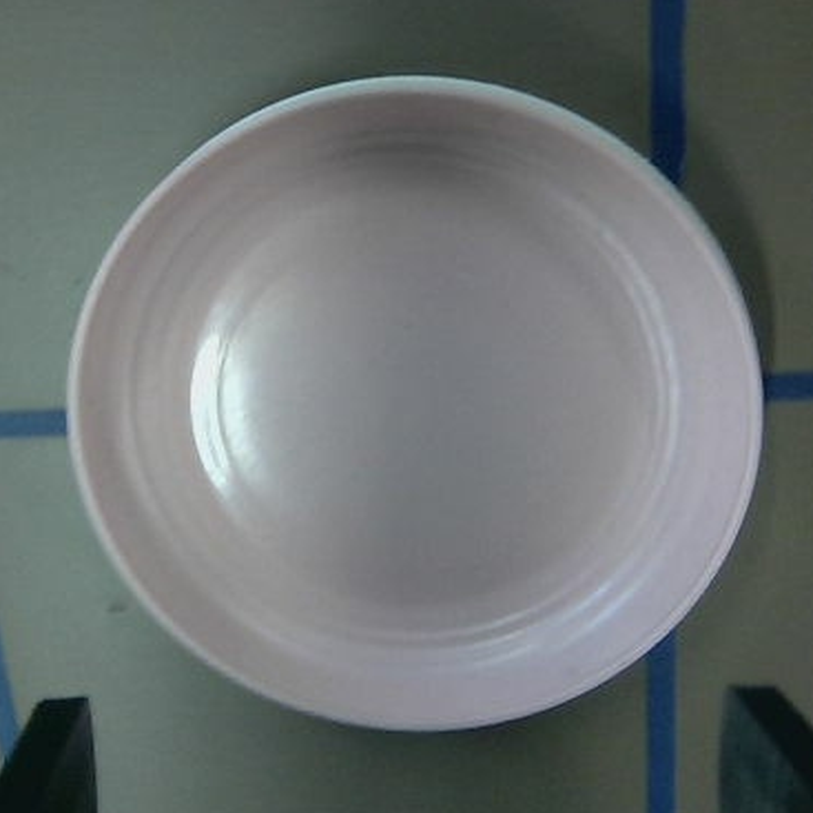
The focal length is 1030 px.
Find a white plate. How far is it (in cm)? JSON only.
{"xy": [415, 388], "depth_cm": 32.9}
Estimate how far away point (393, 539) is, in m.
0.345
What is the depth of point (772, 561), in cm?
34.2
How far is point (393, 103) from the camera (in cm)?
28.6
